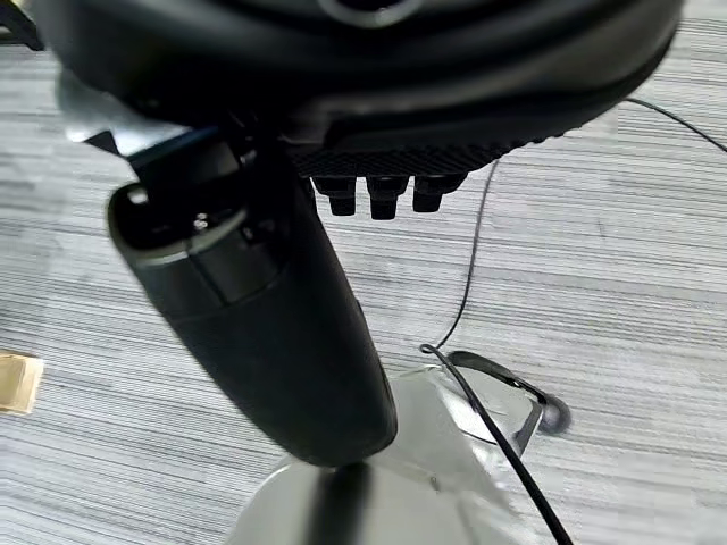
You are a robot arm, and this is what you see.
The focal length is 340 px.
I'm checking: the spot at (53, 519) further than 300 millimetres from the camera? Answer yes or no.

Yes.

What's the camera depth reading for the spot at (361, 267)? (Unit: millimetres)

667 millimetres.

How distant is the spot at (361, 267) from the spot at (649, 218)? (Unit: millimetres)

528 millimetres.

